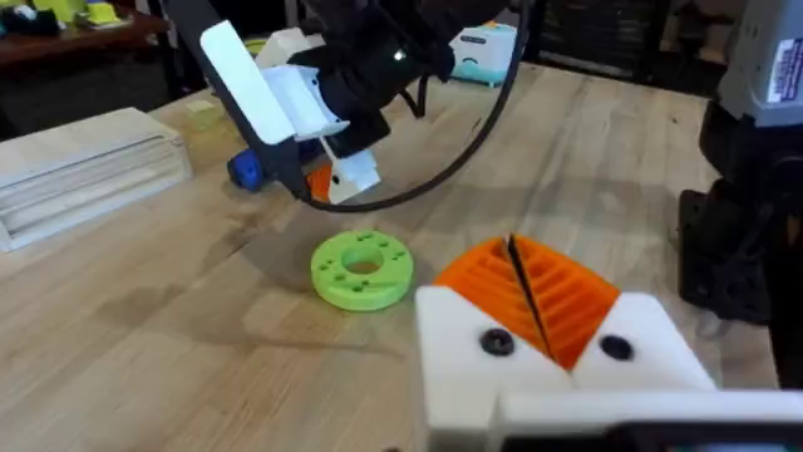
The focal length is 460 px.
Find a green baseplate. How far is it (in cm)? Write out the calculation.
Location: (360, 259)
Endpoints: (311, 271), (412, 271)
Span in pixels = 412 - 311 = 101 px
Physical span: about 8.5 cm
Distance from the camera = focal length * physical span / span in pixels = 460 * 8.5 / 101 = 38.7 cm
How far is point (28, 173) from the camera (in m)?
0.423
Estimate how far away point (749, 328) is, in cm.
38.3
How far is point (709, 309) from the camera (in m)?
0.398
